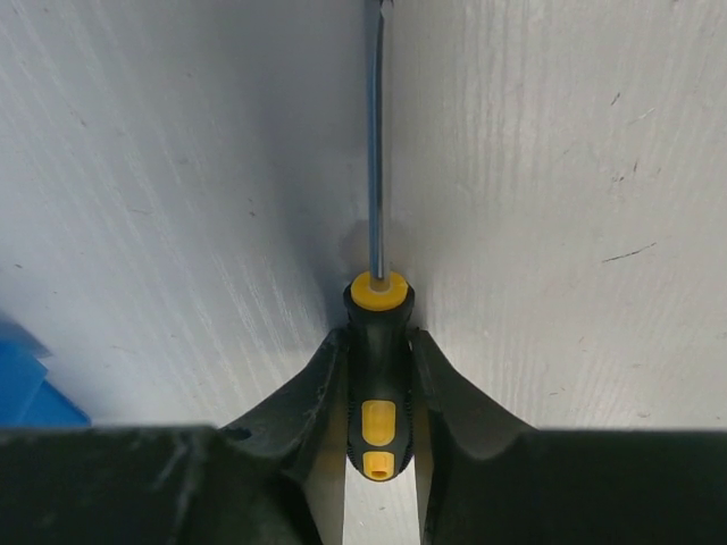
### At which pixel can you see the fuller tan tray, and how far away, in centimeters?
Can't see any fuller tan tray

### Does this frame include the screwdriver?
Yes

